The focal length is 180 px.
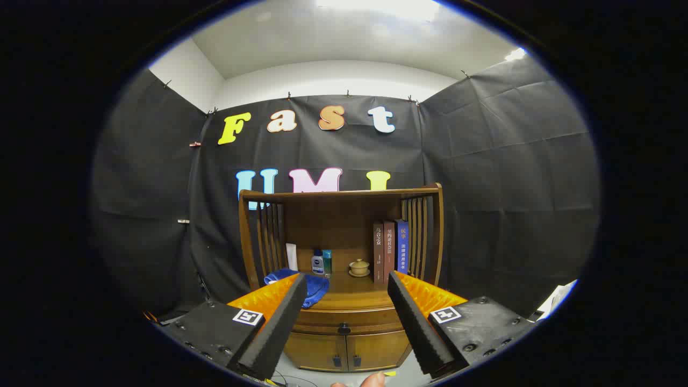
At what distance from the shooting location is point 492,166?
712 mm

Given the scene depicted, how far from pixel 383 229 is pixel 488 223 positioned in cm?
63.9

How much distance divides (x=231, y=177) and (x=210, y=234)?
513 mm

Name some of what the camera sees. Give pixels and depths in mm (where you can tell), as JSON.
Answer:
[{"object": "person", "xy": [372, 380]}, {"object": "small blue-and-white bottle", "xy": [317, 263], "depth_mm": 692}, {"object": "wooden cabinet", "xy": [344, 344]}, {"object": "slatted side rail", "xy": [422, 236]}]

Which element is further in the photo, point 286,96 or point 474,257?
point 286,96

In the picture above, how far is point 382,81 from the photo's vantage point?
4.558 feet

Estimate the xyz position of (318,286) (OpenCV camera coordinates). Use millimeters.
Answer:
(-95, 315, 494)

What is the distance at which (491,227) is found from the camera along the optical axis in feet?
2.286

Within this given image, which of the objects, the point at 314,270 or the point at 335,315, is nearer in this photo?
the point at 335,315

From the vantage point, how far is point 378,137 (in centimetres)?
122.0

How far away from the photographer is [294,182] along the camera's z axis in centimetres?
104.1

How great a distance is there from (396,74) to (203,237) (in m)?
2.501

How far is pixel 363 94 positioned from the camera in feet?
4.401

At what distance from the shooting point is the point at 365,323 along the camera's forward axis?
38.8cm

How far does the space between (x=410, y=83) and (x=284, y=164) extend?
1.648 metres

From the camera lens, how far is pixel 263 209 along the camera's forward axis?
571 millimetres

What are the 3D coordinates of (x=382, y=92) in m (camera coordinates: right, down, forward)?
(0.330, -1.202, 1.374)

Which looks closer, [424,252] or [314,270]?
[424,252]
